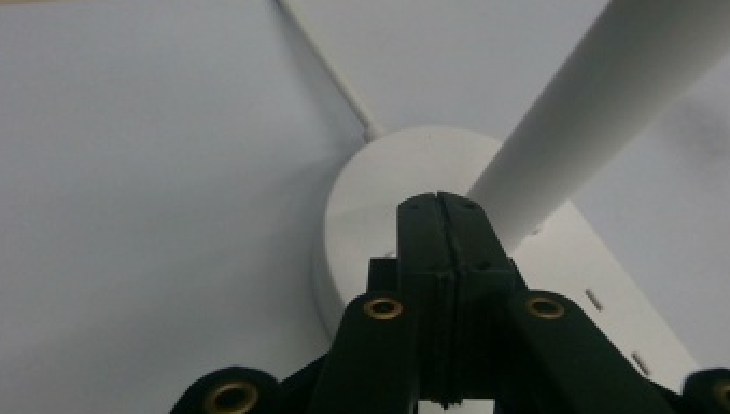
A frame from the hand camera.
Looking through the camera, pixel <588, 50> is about 3.5 in away.
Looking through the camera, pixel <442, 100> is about 9.1 in away.
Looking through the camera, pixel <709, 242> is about 8.8 in away.
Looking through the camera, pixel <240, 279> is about 6.5 in away.
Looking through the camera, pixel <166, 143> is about 7.3 in away.
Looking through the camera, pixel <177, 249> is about 6.5 in away.
